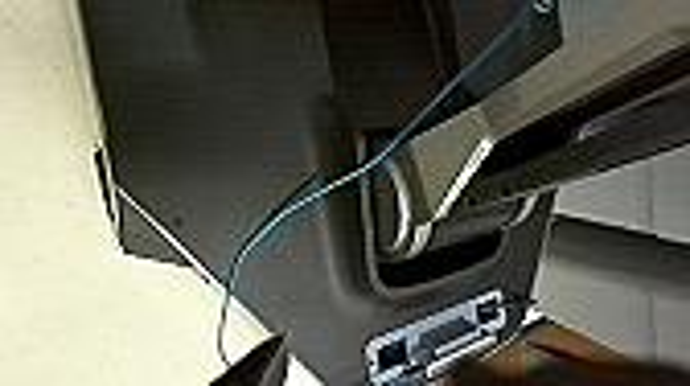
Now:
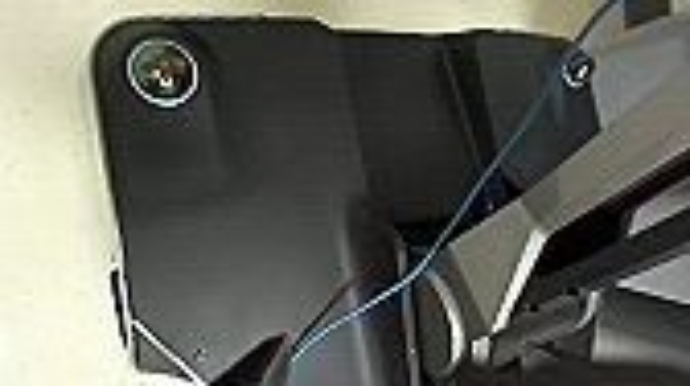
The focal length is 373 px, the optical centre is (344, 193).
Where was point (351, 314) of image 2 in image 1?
[315, 193]
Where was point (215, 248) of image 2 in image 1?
[191, 130]
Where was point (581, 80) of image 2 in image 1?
[546, 5]
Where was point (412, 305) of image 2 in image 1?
[370, 192]
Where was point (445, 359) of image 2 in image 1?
[392, 235]
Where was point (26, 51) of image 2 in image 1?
out of view
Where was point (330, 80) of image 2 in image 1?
out of view
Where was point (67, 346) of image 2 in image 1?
[55, 248]
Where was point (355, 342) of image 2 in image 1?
[318, 224]
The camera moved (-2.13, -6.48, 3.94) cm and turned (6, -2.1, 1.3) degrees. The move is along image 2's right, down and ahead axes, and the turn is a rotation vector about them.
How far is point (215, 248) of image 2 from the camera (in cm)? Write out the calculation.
Same point in image 1: (191, 130)
Lens distortion: small
With the camera's turn undone = (191, 130) rotated by (-6, 2.1, -1.3) degrees = (207, 173)
Parallax in y = 173 - 248 = -75 px
Pixels from centre = 173 - 193 = -20 px
Depth = (focal length × move down - pixels from centre × move ahead) / parallax = (373 × (-6.48) - (-20) × 3.94) / (-75) = (-2417.04 - (-78.8)) / (-75) = -2338.24 / (-75) = 31.2 cm
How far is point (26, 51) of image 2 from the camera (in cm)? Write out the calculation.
Same point in image 1: out of view, so can't triangulate
Depth by eye ≈ 50.3 cm
